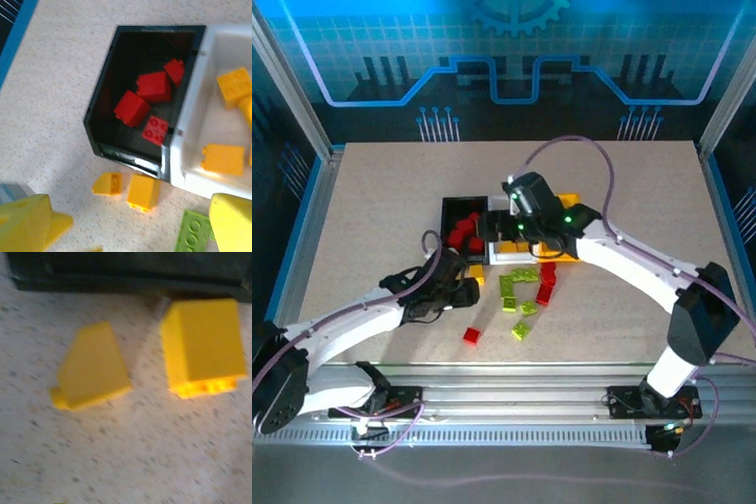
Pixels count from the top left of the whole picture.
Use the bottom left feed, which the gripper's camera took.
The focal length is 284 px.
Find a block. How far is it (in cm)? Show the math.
Position in the image: (204, 347)
Endpoints: (196, 299), (209, 394)
Apparent size = √((209 − 196)² + (394 − 299)²) = 96 px
Actual size ≈ 4.5 cm
Depth = focal length × actual size ÷ apparent size = 284 × 4.5 ÷ 96 = 13.3 cm
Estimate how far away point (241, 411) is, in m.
0.170
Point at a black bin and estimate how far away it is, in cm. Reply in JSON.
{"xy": [147, 267], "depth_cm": 12.3}
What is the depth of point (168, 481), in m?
0.158
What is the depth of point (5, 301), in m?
0.140
